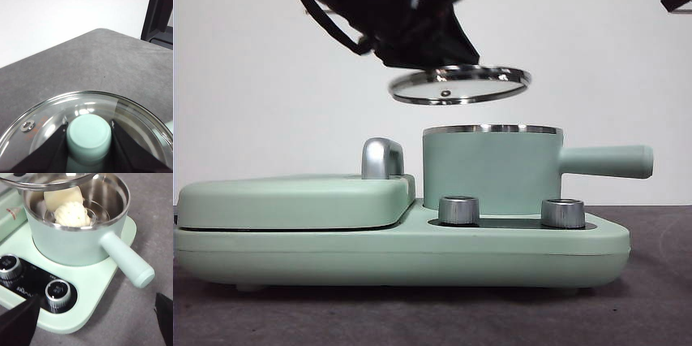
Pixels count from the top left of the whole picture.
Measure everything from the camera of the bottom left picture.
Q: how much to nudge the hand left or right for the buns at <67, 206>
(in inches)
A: left: 1.8
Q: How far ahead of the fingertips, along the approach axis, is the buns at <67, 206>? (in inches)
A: 8.2
